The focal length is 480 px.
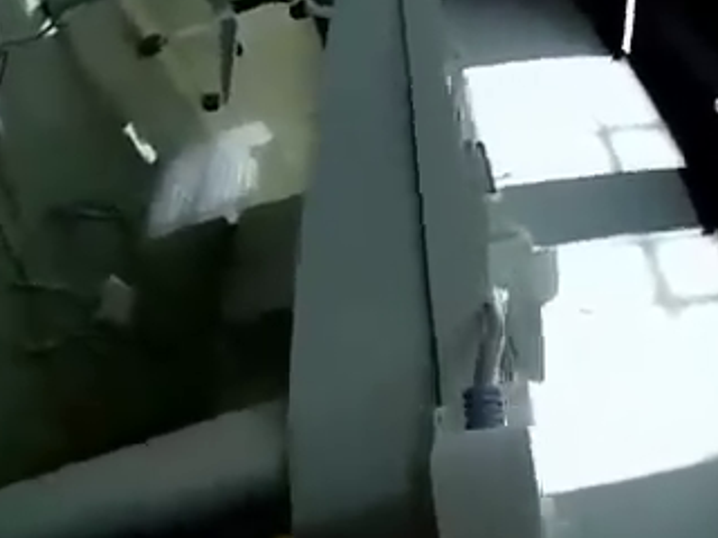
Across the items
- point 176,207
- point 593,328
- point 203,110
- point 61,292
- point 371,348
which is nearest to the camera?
point 371,348

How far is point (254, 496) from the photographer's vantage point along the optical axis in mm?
179

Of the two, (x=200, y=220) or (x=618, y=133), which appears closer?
(x=200, y=220)

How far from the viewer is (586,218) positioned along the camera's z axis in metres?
3.273

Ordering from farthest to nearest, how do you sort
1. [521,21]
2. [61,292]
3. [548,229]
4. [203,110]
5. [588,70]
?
[521,21] → [588,70] → [548,229] → [203,110] → [61,292]

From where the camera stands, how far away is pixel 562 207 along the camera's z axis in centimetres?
337.7

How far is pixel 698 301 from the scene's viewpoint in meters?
2.705

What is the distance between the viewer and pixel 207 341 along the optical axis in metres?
1.248

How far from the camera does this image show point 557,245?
10.620 feet

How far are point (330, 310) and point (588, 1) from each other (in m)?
6.052

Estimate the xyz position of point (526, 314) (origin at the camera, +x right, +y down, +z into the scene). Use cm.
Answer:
(49.4, 13.1, 133.5)

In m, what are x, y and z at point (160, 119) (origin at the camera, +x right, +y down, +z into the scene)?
(-0.544, -0.414, 1.162)

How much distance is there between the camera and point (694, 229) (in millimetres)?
2958

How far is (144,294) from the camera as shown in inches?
40.70

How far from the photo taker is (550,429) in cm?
267.2

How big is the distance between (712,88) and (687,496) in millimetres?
2972

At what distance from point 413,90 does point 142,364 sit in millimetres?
946

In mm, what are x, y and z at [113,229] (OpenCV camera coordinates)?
(-555, -104, 962)

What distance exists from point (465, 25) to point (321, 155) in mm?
5576

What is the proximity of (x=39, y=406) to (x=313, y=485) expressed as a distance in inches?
30.78

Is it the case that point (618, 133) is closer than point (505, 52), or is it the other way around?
point (618, 133)

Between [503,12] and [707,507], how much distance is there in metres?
5.419

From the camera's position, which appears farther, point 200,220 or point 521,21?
point 521,21
